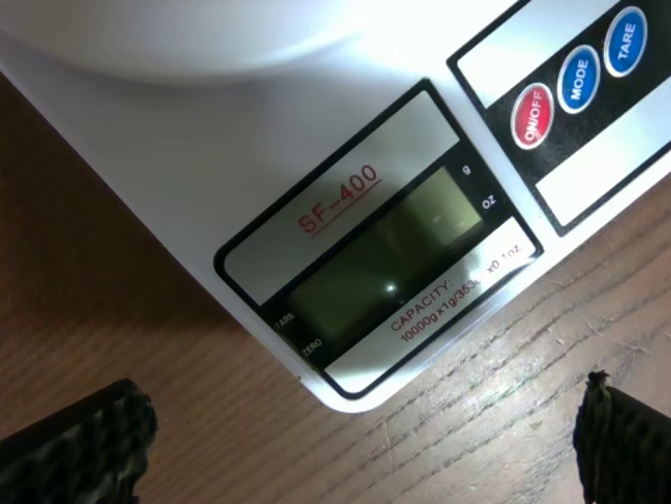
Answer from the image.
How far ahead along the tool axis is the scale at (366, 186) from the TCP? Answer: 1.4 inches
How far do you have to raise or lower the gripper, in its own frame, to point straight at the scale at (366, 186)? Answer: up: 1.5 inches
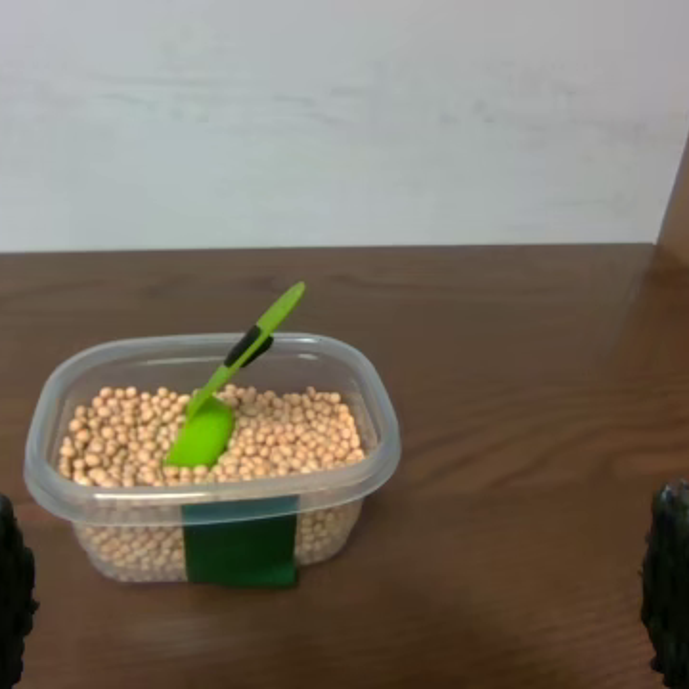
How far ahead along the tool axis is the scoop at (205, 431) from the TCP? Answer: 7.3 inches
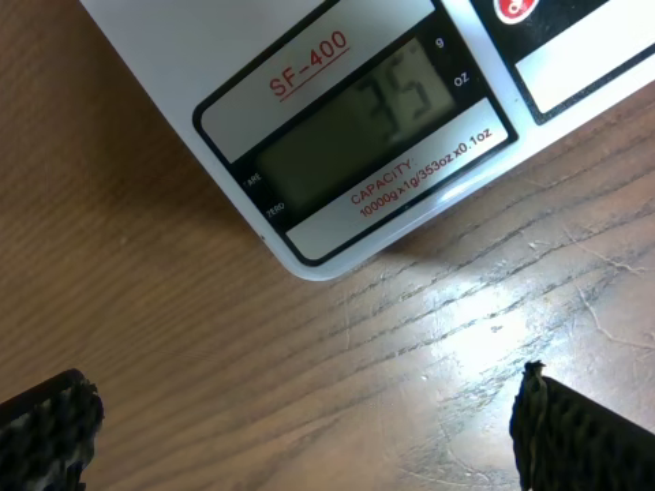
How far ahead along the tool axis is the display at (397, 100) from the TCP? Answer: 1.9 inches
